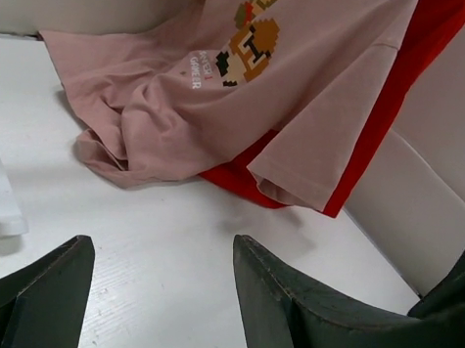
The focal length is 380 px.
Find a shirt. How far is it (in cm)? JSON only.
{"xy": [183, 97], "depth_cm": 58.9}
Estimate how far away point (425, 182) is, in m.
0.663
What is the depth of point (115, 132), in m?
0.543
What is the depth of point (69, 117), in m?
0.544
